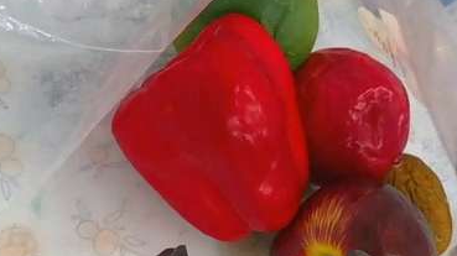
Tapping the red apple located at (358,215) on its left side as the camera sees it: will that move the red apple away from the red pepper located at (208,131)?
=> Yes.
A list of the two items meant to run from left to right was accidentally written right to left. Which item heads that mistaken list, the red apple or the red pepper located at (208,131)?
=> The red apple.
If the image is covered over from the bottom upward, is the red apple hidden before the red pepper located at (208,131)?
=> Yes.
